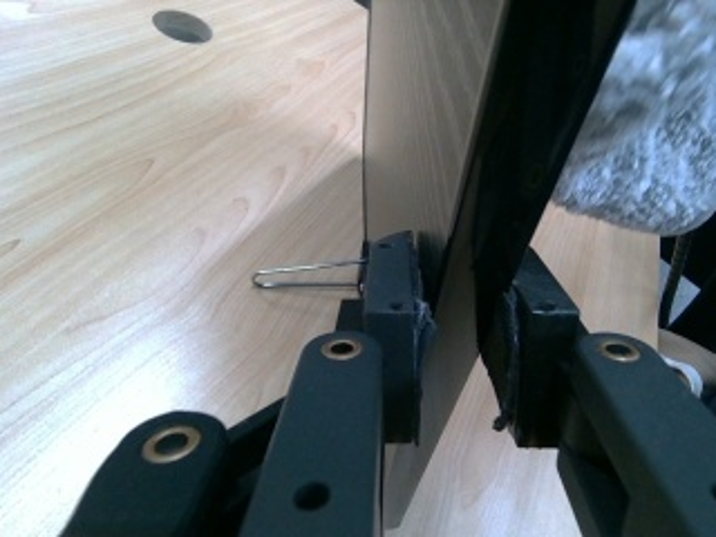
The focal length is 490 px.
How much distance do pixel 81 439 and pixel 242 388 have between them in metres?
0.074

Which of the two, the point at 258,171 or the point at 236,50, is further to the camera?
the point at 236,50

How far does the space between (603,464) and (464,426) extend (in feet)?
0.798

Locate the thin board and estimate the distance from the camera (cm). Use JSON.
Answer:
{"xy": [453, 224], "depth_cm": 8.1}

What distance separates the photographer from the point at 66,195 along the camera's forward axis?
30.2 cm

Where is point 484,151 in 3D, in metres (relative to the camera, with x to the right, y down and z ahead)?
(0.019, -0.017, 0.070)

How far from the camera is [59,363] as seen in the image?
0.803 ft

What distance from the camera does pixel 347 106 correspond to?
18.23 inches

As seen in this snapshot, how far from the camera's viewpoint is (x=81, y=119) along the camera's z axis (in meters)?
0.342

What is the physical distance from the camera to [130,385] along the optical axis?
24.9 centimetres

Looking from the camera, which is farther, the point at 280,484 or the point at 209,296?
the point at 209,296

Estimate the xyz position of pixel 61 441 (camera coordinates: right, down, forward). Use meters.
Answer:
(-0.131, 0.077, 0.226)

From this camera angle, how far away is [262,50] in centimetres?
46.8

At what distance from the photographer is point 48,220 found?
288 mm

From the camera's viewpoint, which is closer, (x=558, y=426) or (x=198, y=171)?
(x=558, y=426)

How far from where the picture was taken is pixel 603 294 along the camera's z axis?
430 millimetres

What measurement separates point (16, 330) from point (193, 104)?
21.5 centimetres
